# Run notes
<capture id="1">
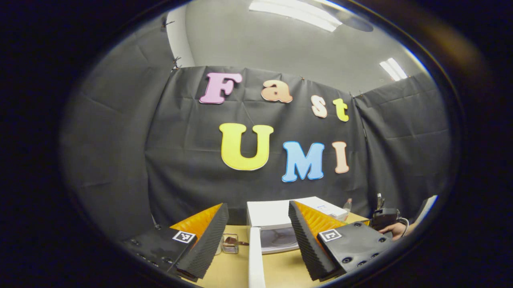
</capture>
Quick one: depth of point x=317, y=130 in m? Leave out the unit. 0.963
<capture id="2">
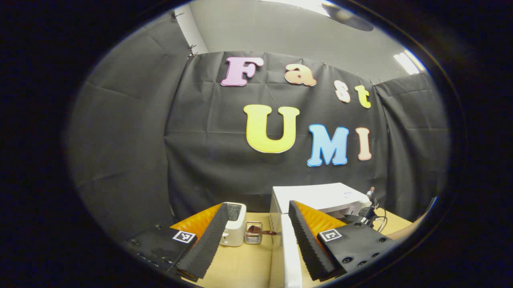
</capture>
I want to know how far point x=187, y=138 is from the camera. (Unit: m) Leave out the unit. 0.706
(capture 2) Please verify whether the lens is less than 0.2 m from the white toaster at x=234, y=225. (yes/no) No
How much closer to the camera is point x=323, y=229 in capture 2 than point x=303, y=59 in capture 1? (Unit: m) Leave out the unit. 1.586
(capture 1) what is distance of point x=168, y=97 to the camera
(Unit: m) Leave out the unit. 0.720
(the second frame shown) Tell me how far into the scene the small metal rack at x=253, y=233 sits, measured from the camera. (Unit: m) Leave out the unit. 0.437
